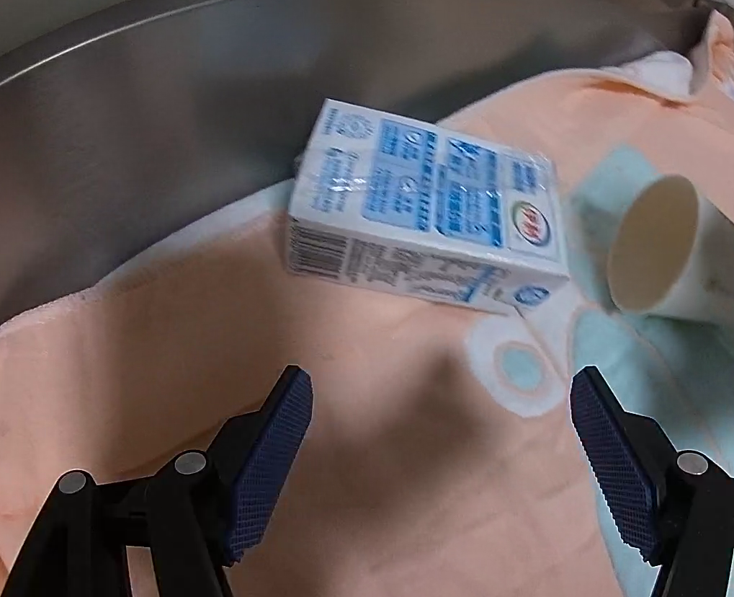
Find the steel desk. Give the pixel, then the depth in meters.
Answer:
(78, 96), 0.115 meters

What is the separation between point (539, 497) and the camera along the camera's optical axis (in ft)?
0.511

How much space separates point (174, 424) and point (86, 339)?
49 mm

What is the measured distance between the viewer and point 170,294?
0.167 meters

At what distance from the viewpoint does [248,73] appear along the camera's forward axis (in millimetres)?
156

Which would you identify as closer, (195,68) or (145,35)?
(145,35)

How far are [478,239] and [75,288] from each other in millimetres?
173

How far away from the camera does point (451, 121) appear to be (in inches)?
8.95

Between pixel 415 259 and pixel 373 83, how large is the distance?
0.340 ft

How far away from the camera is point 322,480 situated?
0.508 ft

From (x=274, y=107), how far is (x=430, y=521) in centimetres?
17.7

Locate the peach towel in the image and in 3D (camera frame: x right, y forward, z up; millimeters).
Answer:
(367, 550), at (-3, 142, -90)

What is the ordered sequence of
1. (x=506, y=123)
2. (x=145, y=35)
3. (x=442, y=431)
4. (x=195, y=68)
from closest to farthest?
(x=145, y=35) → (x=195, y=68) → (x=442, y=431) → (x=506, y=123)

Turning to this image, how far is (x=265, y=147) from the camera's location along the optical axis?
0.190 metres

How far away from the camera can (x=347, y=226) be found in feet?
0.483

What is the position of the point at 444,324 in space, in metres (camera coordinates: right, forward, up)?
(0.034, 0.196, -0.012)

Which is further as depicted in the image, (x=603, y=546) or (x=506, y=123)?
(x=506, y=123)

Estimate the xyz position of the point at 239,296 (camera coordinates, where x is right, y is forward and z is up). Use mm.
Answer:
(-51, 173, 0)

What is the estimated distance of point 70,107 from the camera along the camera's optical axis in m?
0.116
